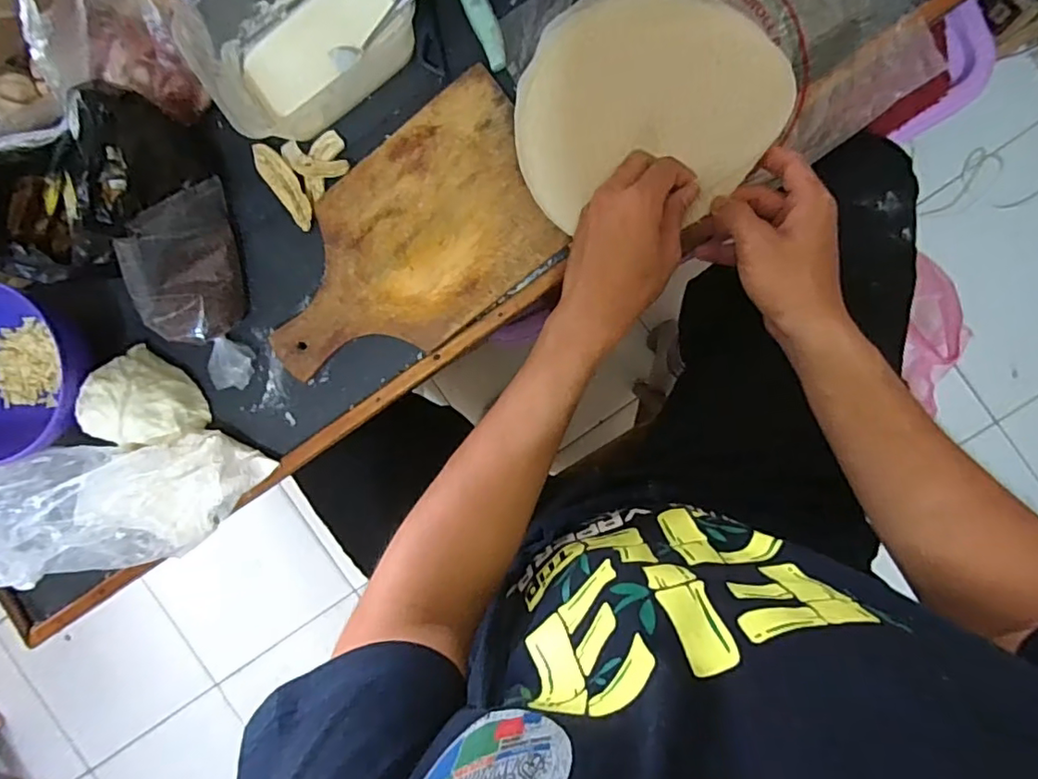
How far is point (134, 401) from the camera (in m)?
0.482
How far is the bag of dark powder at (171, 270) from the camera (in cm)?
48.9
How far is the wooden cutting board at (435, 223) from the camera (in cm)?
50.2
